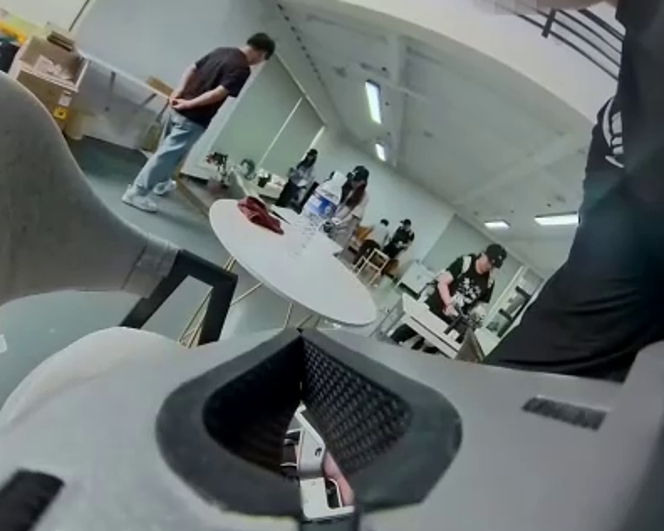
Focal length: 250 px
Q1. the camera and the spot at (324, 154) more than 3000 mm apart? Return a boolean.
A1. true

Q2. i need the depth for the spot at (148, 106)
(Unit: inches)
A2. 77.6

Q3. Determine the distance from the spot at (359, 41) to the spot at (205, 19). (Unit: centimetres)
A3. 186.4

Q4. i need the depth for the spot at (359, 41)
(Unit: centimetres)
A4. 227.9

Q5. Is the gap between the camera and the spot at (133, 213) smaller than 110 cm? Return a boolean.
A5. false

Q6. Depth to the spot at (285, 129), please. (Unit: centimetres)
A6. 427.7

